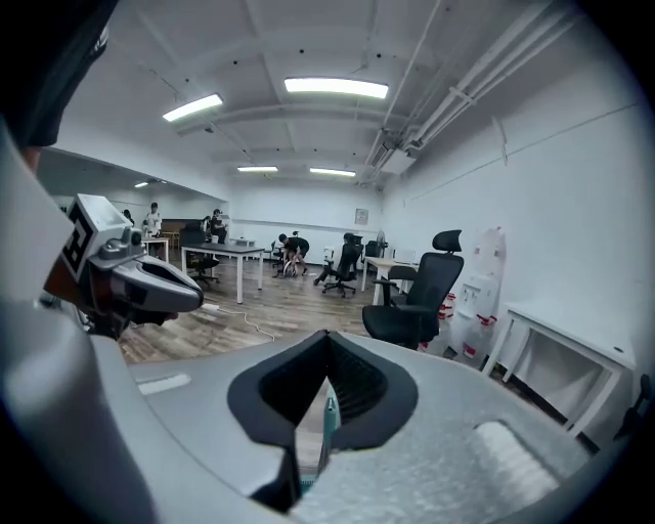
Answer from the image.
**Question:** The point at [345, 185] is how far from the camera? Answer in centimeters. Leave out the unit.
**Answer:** 506.8

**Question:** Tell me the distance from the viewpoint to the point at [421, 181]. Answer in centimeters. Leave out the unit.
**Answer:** 267.3

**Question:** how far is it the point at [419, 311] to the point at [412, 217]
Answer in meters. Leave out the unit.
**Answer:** 2.811

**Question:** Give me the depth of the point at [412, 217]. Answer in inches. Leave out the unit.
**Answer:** 118.6

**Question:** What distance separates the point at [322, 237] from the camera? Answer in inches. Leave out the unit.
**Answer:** 210.7

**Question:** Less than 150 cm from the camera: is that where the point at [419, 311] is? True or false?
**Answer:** True.

